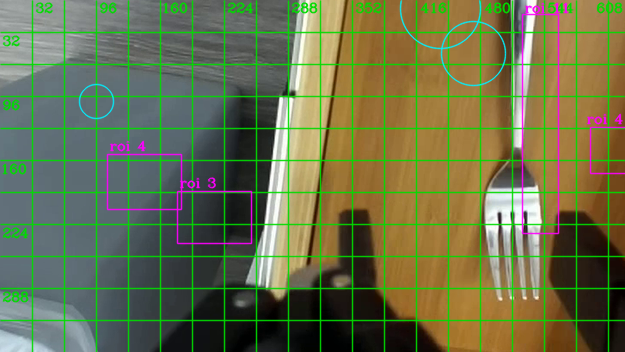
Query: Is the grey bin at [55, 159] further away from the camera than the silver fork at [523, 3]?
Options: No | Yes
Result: Yes
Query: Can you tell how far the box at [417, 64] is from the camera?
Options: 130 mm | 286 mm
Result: 286 mm
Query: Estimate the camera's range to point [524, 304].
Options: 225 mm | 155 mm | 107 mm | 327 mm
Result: 327 mm
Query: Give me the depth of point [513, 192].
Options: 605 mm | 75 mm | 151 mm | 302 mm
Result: 302 mm
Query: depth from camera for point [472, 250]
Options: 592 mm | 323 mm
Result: 323 mm
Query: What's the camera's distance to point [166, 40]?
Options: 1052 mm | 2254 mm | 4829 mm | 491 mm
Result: 1052 mm
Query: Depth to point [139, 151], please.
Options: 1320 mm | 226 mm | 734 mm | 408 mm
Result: 734 mm
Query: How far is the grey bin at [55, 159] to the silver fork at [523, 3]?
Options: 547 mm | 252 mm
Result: 547 mm
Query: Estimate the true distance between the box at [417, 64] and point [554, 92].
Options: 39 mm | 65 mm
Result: 65 mm
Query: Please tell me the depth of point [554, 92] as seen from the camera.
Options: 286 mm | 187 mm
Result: 286 mm
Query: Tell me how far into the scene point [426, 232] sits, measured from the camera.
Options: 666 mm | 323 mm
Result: 323 mm
